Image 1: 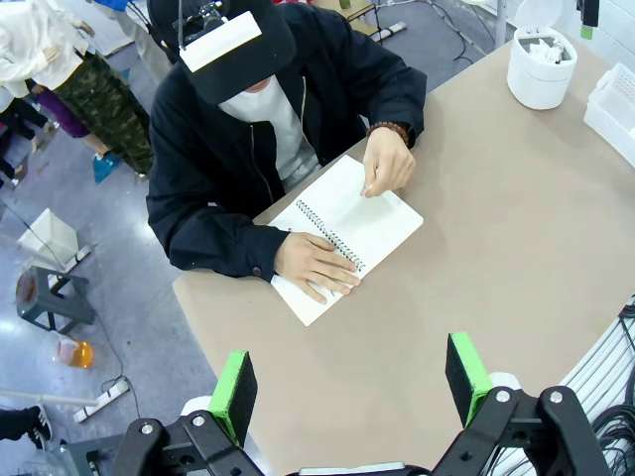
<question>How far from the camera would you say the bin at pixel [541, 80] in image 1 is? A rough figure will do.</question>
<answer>~0.6 m</answer>
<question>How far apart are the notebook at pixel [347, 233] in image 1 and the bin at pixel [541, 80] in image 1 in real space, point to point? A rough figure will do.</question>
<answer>~0.5 m</answer>
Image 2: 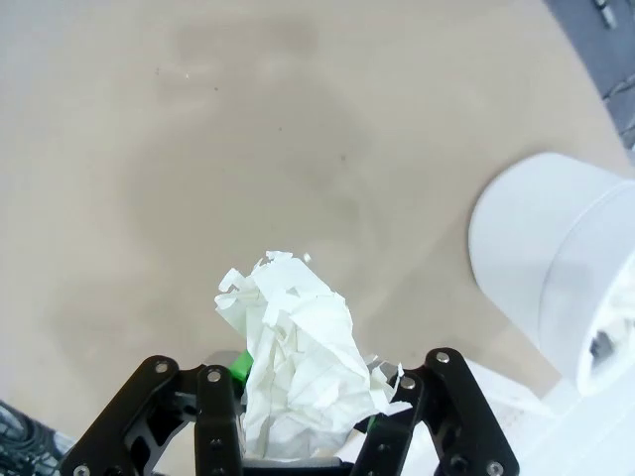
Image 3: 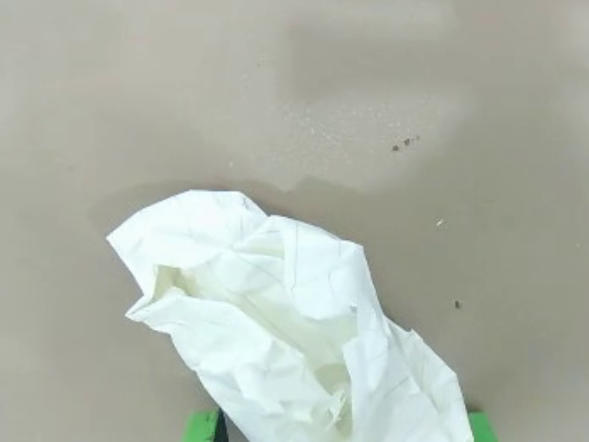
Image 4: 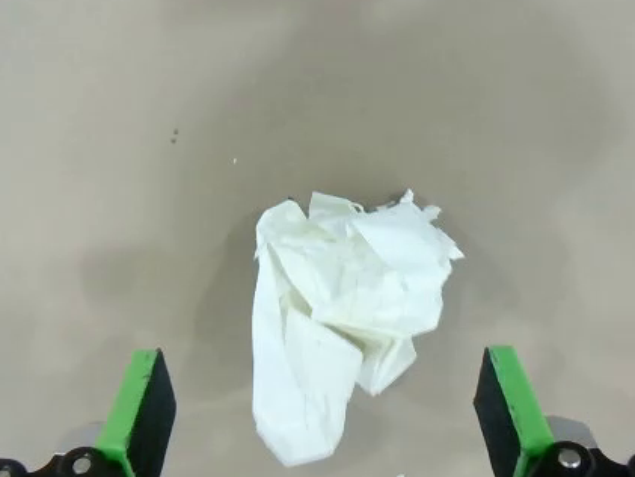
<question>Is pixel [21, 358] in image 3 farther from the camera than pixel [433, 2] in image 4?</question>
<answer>Yes</answer>
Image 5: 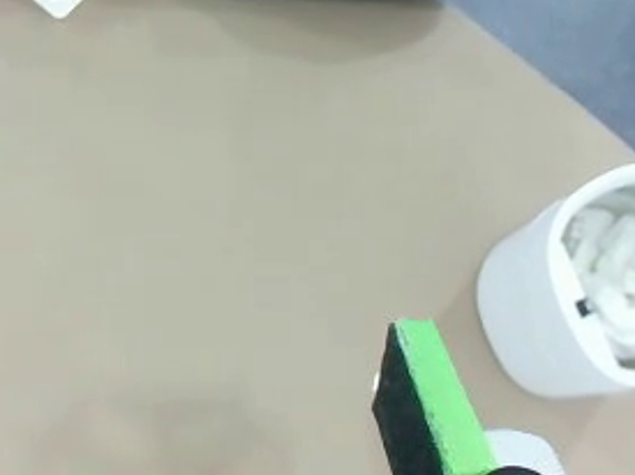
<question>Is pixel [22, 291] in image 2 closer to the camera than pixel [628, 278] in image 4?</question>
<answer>No</answer>
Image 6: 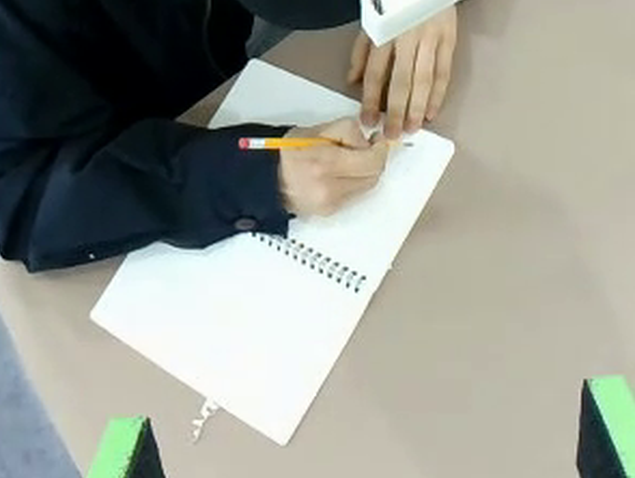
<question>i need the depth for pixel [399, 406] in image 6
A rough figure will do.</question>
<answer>~0.6 m</answer>
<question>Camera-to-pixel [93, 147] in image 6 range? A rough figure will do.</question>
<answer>~0.6 m</answer>
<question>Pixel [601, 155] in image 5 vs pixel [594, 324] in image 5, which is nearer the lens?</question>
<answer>Pixel [594, 324] in image 5</answer>
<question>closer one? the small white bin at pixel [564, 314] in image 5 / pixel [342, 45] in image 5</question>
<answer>The small white bin at pixel [564, 314] in image 5</answer>
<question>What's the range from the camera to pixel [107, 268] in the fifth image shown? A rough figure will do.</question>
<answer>~0.6 m</answer>
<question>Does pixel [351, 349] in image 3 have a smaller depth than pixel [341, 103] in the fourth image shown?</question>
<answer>Yes</answer>
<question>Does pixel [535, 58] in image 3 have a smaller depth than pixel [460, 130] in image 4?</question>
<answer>Yes</answer>
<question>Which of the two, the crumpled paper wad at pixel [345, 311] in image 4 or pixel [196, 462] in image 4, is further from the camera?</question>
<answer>Pixel [196, 462] in image 4</answer>
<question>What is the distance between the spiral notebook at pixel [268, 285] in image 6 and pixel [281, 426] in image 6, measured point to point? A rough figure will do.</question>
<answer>~0.1 m</answer>
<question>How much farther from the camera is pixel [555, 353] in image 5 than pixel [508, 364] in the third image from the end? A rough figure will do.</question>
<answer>0.4 m</answer>
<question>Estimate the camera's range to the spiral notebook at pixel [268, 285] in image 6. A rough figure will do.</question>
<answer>~0.6 m</answer>
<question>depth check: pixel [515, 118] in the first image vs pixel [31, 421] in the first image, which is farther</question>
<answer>Pixel [31, 421] in the first image</answer>
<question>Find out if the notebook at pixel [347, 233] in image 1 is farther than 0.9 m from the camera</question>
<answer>No</answer>
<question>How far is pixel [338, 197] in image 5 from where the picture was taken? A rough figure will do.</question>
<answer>~0.6 m</answer>
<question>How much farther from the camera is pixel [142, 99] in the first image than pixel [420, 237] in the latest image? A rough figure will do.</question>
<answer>1.8 m</answer>
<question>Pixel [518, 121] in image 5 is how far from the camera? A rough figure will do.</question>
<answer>~0.7 m</answer>
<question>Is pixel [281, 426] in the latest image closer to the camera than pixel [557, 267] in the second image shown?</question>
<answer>No</answer>
